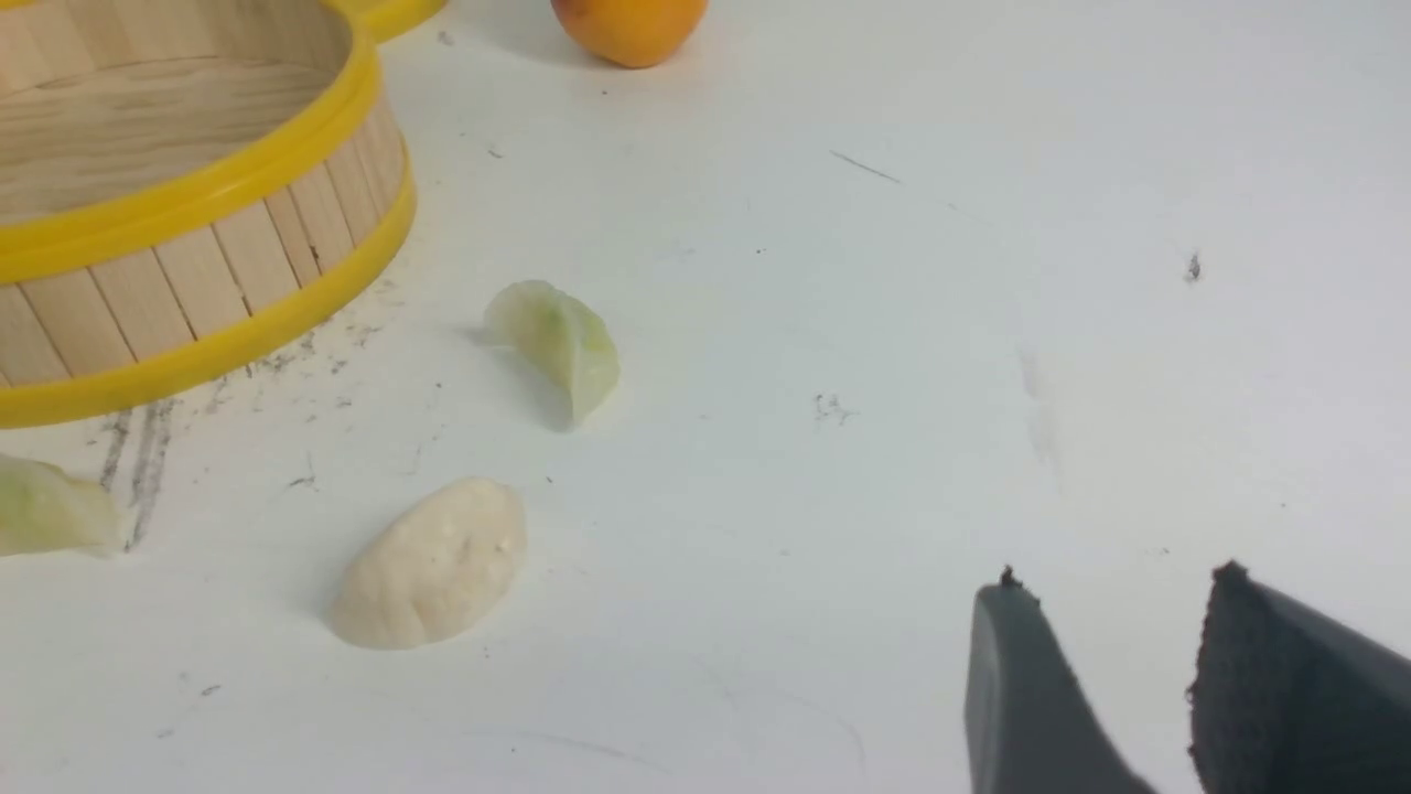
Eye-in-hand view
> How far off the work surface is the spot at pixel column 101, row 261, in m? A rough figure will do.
0.05 meters
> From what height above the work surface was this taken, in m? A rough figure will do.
0.22 meters
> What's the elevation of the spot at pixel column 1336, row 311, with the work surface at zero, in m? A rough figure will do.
0.00 meters
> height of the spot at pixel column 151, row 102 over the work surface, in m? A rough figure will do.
0.03 meters
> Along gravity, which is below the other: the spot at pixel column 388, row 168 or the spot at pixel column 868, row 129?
The spot at pixel column 868, row 129
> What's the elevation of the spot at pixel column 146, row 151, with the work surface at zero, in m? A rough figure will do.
0.03 meters
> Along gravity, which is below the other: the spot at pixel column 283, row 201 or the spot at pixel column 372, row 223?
The spot at pixel column 372, row 223
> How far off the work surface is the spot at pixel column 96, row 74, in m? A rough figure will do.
0.03 meters
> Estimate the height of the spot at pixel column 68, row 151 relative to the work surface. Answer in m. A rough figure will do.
0.03 meters
